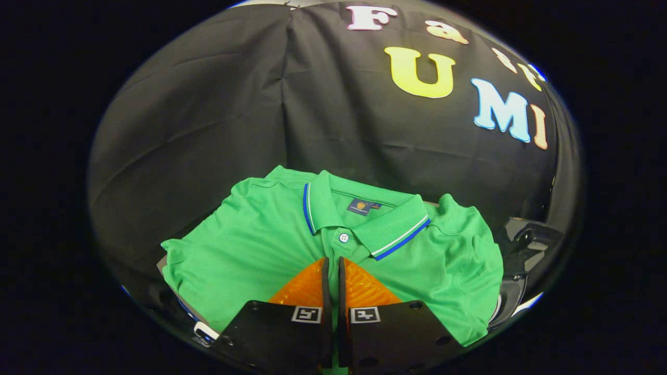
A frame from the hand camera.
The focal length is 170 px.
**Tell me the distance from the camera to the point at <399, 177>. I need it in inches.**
~30.8 in

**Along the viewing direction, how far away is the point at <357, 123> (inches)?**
~27.5 in

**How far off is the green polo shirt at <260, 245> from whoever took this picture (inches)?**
~6.7 in

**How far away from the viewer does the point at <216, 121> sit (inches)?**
~16.7 in

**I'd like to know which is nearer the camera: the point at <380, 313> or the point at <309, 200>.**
the point at <380, 313>

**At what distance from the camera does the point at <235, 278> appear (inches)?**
~5.0 in

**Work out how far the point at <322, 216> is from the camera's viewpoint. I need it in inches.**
~7.5 in

